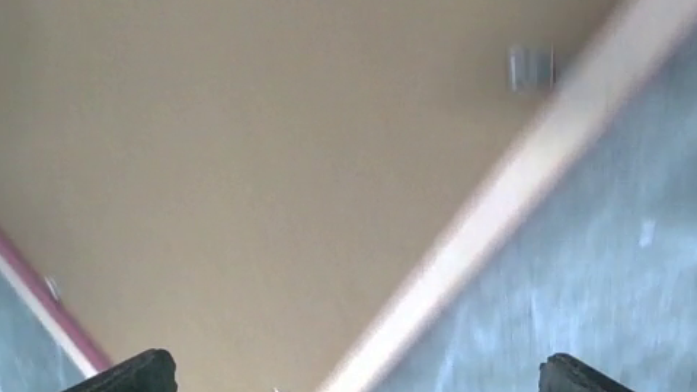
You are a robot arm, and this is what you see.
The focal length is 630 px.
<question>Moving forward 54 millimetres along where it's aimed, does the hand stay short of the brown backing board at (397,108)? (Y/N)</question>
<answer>Y</answer>
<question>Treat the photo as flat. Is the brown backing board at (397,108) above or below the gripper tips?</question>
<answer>above</answer>
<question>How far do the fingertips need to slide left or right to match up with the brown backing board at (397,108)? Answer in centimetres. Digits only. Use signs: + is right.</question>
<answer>1.1</answer>
